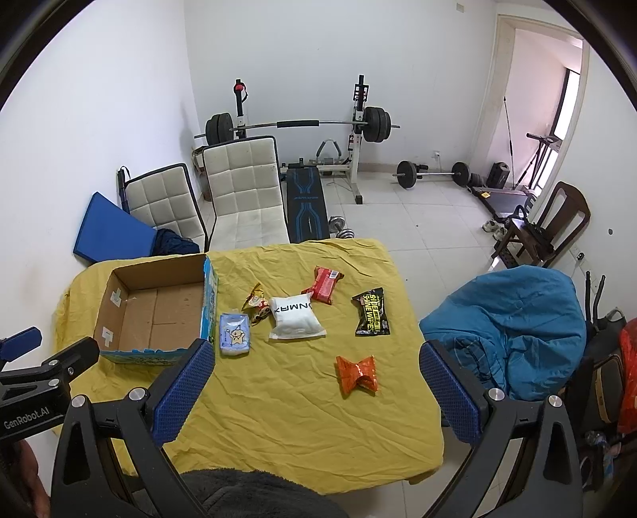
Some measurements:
How much distance lies between the small yellow snack bag @ [256, 305] and the white pouch @ [294, 316], point to point? Answer: 3.9 inches
In terms of distance to the camera, which is greater: the orange packet @ [358, 375] or the red packet @ [327, 285]? Answer: the red packet
Depth of the white pouch @ [294, 316] from the viewer? Answer: 21.8 inches
How far do you reckon the blue tissue pack @ [235, 334] is from the red packet @ [327, 285]? Answer: 10.3 inches
Given the blue tissue pack @ [235, 334] and the spot at pixel [429, 266], return the one farther from the camera. Answer: the spot at pixel [429, 266]
